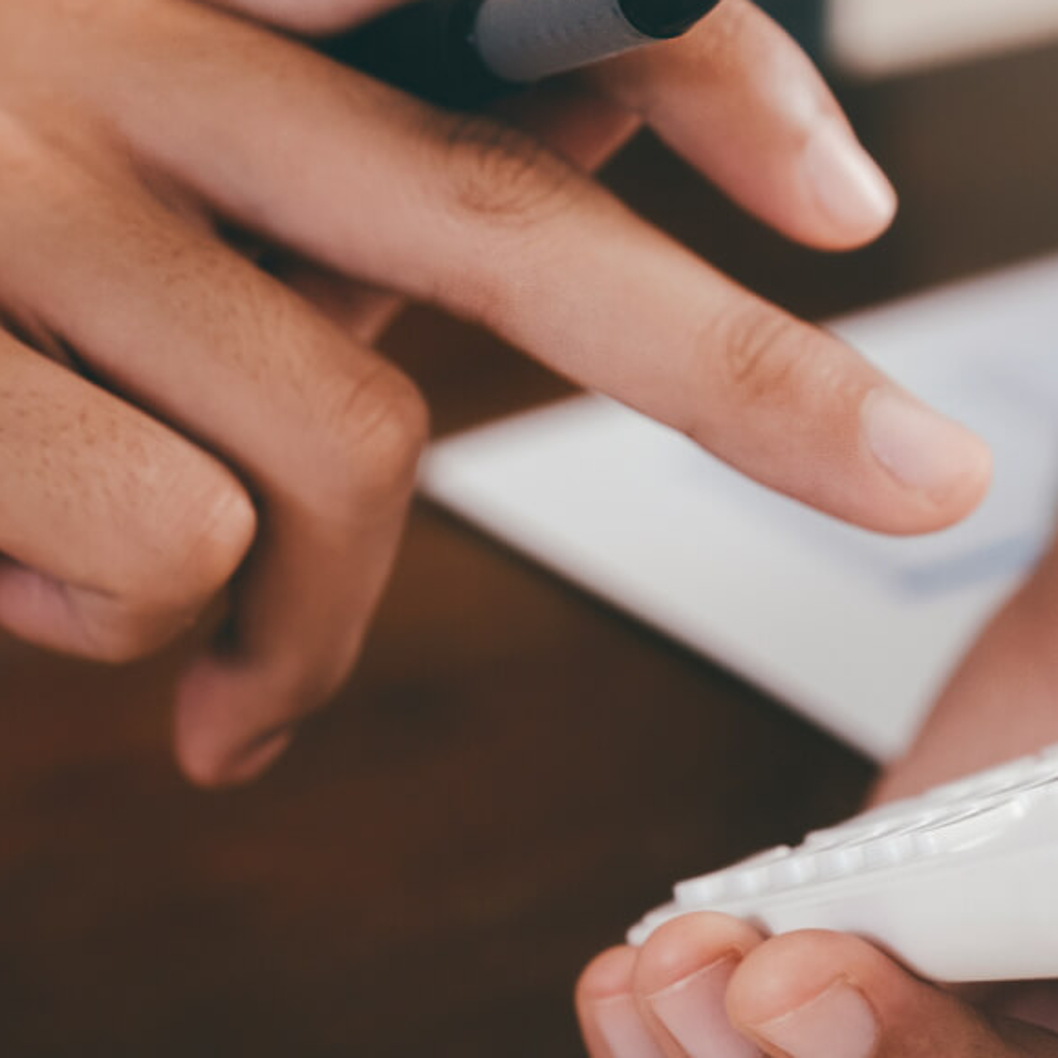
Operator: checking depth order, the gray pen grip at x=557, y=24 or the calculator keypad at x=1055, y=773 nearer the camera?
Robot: the calculator keypad
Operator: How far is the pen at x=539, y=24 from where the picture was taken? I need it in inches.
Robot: 13.1 in
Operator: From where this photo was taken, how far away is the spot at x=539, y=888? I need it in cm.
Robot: 40.3 cm
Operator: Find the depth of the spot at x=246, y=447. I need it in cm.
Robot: 36.3 cm
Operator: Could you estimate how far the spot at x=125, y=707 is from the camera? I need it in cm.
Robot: 45.5 cm
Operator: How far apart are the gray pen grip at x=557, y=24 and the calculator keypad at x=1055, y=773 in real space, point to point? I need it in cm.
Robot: 11.3 cm
